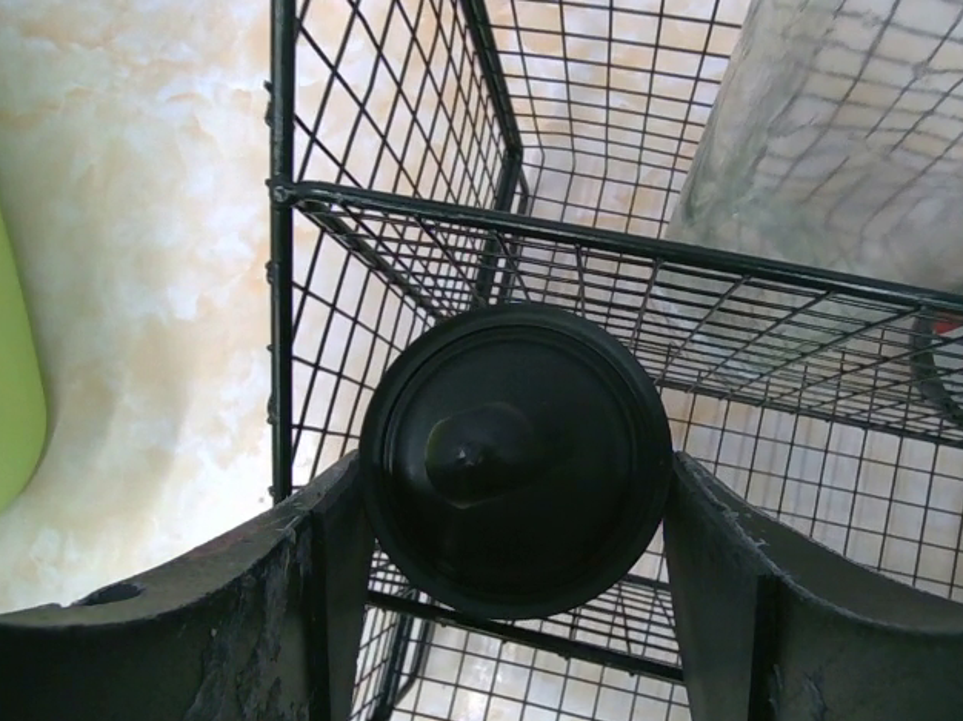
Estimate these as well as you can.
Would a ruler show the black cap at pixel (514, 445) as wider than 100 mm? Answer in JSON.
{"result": false}
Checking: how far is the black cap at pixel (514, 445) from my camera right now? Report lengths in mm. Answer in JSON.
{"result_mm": 118}
